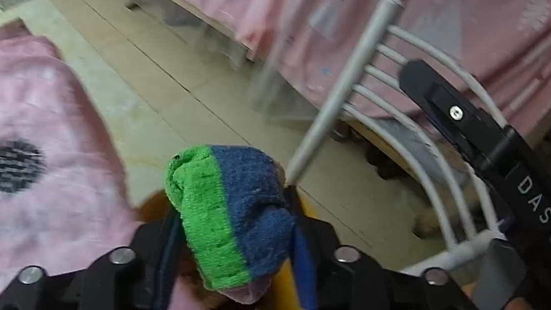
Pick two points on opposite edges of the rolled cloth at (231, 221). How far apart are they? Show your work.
Physical size ≈ 3.4 cm
Opposite edges: (187, 240), (284, 199)
Size in the image = √((284 − 187)² + (240 − 199)²) = 105 px
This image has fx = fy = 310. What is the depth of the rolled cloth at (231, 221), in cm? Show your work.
Distance = focal length × physical size / size in the image = 310 × 3.4 / 105 = 10.0 cm
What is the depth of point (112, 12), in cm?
162.3
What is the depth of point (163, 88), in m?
1.317
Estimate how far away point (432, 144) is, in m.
0.354
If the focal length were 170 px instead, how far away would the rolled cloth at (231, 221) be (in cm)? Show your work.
Distance = focal length × physical size / size in the image = 170 × 3.4 / 105 = 5.5 cm
